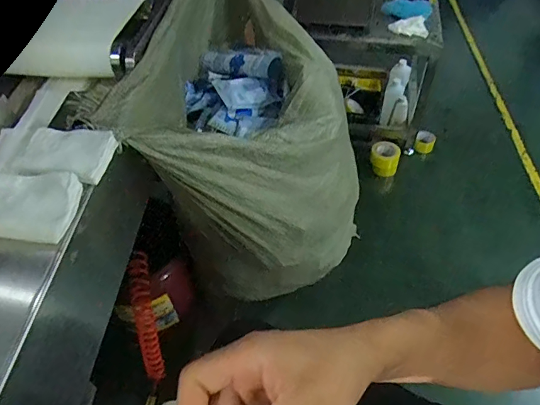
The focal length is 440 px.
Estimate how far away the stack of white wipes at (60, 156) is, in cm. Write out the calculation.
Edge pixels: (27, 143), (111, 160)
Real span ≈ 10.4 cm
Span in pixels = √((111 - 27)² + (160 - 143)²) = 86 px
Depth = focal length × real span / span in pixels = 440 × 10.4 / 86 = 53.2 cm
